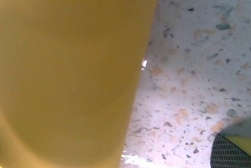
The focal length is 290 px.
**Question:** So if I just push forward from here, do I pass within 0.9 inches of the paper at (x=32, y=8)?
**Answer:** Nope

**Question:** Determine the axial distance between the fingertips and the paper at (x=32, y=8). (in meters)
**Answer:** 0.008 meters in the pointing direction.

